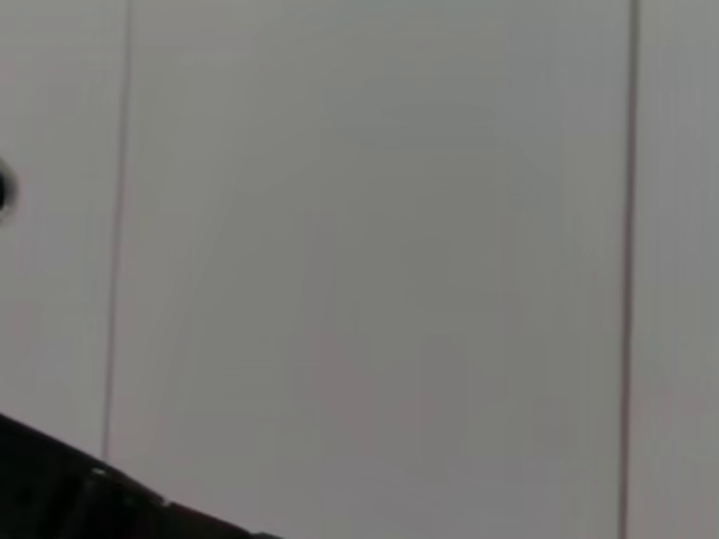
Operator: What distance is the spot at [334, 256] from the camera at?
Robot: approx. 0.650 m
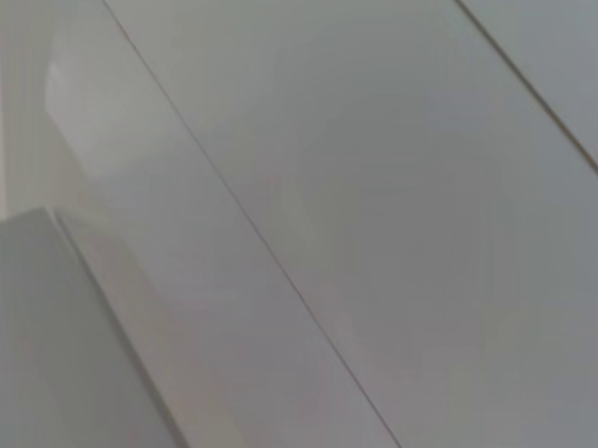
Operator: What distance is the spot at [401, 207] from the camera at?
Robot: approx. 0.498 m
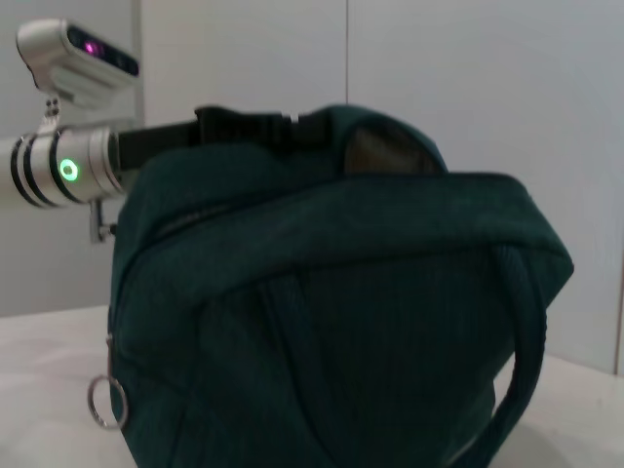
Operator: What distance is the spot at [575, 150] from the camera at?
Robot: approx. 0.534 m
